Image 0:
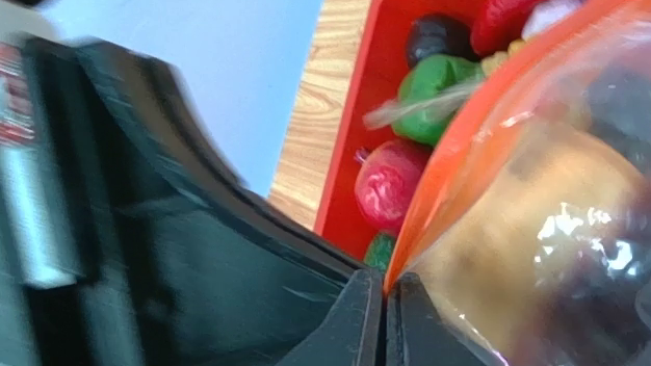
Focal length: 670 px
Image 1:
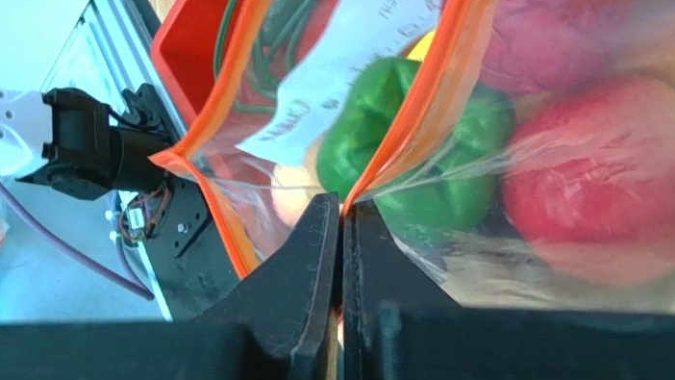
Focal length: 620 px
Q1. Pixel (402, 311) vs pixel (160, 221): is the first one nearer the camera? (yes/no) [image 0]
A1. Yes.

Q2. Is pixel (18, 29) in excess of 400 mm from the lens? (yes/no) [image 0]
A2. No.

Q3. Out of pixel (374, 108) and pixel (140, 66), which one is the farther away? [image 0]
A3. pixel (374, 108)

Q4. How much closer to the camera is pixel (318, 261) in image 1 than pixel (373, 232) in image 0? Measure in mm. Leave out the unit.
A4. 462

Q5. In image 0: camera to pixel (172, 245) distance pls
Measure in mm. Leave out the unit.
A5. 157

